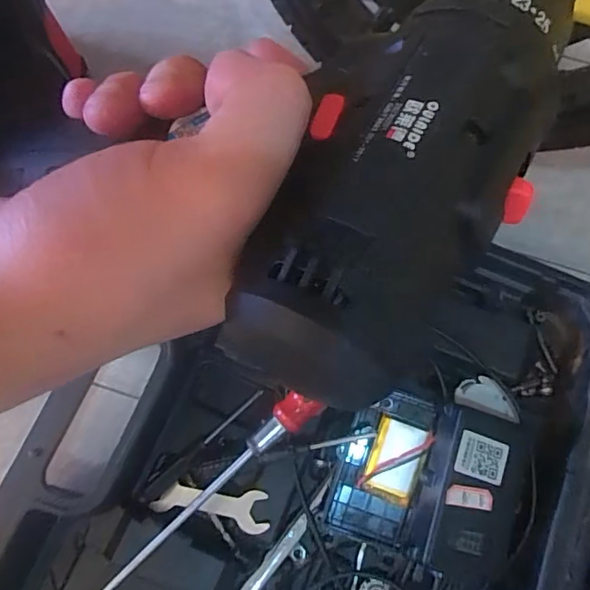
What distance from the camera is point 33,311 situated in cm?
11.3

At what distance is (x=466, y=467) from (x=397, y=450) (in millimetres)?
43

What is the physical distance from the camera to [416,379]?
352 millimetres

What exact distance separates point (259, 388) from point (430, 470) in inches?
5.07

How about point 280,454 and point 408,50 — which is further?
point 280,454

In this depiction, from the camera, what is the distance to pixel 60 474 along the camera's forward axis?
0.36m

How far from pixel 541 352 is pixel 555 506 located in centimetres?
9.6

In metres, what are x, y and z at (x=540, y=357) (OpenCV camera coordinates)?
(0.164, 0.042, 0.347)

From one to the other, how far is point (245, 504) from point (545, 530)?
0.617ft

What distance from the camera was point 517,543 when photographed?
32.8 cm

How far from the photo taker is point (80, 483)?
0.36 meters

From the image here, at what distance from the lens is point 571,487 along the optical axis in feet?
1.06

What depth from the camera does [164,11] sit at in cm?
47.6

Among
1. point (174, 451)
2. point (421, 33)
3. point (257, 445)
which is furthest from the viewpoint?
point (174, 451)

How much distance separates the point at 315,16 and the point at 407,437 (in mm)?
311

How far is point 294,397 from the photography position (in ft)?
1.07

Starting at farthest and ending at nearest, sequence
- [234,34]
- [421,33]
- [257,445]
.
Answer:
[234,34] → [257,445] → [421,33]

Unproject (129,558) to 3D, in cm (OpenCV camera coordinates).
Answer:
(-10.1, 16.0, 31.5)

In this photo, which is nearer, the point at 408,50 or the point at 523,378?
the point at 408,50

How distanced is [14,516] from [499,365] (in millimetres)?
315

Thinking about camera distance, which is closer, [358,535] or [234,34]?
[358,535]

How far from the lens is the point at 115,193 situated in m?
0.11

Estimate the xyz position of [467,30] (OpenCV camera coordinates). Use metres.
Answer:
(0.046, -0.071, 0.139)
